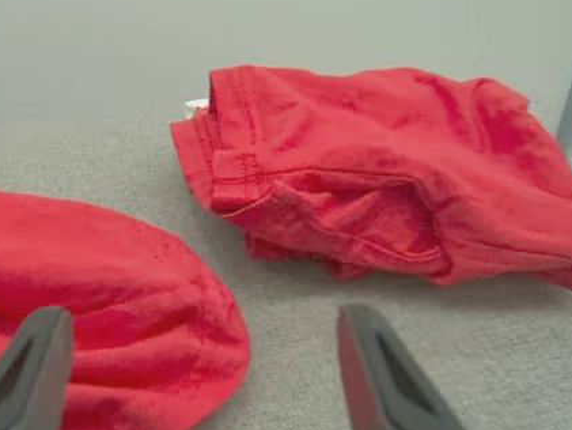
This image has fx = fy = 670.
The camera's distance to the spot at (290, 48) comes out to 80.1cm.
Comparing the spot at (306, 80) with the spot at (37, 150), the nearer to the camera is the spot at (306, 80).
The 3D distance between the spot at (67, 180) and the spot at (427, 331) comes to 19.6cm.
